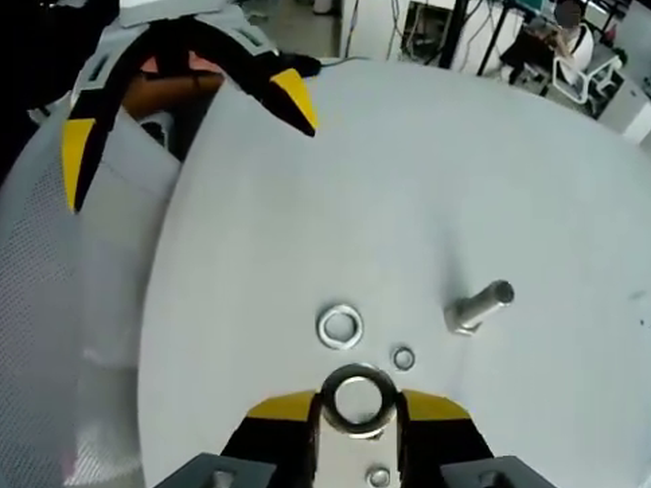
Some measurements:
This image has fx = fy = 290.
Operator: Would the spot at pixel [431, 272] be more than 19 inches from the camera in this shot?
Robot: no
Operator: Tell me the distance from the viewpoint to the large washer at [357, 401]. Answer in inches. A rough figure will do. Leave out the unit.
Robot: 7
Operator: Can you see whether the spot at pixel [459, 34] or the spot at pixel [133, 141] is farther from the camera?
Robot: spot at pixel [459, 34]
Operator: How far from the camera would you say the spot at pixel [149, 151] is, in inches? A rough figure will do. Leave out the unit.
Robot: 10
Operator: 3 inches — is the spot at pixel [562, 414] closer than that to the camera?
Robot: no
Operator: dist the large washer at [357, 401] to the spot at pixel [297, 175], in inches? A rough figure will do. Leave out the unit.
Robot: 8
Operator: Estimate the distance from the camera to the spot at pixel [297, 175]. Answer in inches. A rough figure will do. Leave out the unit.
Robot: 11
